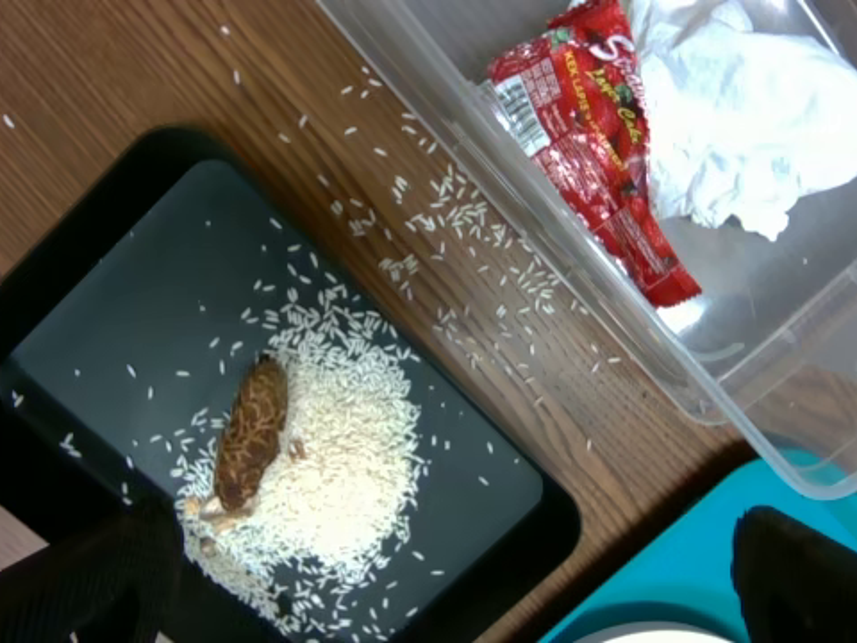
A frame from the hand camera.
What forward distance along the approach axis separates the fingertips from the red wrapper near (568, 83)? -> 19.5 centimeters.
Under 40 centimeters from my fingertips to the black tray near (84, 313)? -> Yes.
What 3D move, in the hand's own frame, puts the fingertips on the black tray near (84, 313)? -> Left by 18.5 centimeters, then down by 4.7 centimeters, then forward by 18.4 centimeters.
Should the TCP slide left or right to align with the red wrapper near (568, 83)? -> Right.
